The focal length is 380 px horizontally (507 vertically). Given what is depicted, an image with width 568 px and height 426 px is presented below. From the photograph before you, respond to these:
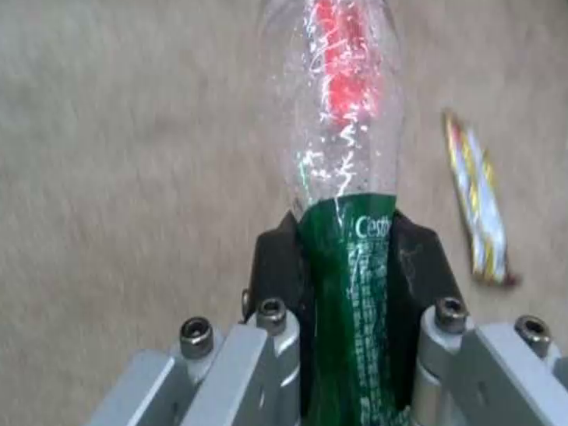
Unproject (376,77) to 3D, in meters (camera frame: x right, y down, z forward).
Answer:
(0.028, -0.031, 0.115)

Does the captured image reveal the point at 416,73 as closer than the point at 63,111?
No

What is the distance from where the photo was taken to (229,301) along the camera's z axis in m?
0.312

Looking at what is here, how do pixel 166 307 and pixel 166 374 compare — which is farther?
pixel 166 307

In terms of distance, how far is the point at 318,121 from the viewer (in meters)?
0.113

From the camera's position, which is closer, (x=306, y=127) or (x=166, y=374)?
(x=166, y=374)

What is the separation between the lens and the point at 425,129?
1.722ft

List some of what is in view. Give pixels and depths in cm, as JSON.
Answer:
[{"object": "dark silvery bar wrapper", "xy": [479, 207], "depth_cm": 49.4}]

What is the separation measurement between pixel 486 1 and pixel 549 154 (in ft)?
0.996

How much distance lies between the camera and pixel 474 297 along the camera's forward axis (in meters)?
0.436

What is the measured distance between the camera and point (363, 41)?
0.117m

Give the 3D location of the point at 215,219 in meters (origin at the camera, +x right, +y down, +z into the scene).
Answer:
(-0.060, 0.004, 0.336)

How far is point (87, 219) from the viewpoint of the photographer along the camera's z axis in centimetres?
29.2

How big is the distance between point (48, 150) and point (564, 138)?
0.856 m

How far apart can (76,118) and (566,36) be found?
1.160 meters

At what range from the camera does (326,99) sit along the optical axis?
11.3cm

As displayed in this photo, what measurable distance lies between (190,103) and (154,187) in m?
0.082

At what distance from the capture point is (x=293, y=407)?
0.086 meters
